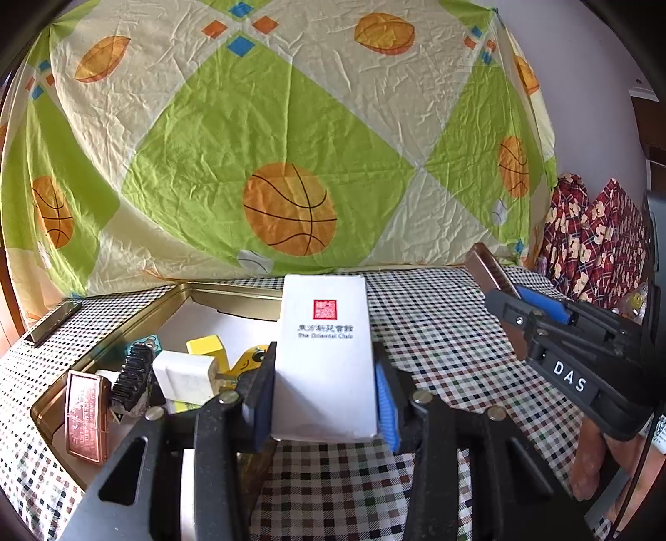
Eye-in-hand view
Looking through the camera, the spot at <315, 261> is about 45 cm away.
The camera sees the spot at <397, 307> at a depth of 37 cm.
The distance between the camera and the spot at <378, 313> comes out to 35 cm.
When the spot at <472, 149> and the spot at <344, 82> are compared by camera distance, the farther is the spot at <472, 149>.
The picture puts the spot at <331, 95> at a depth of 33 cm.
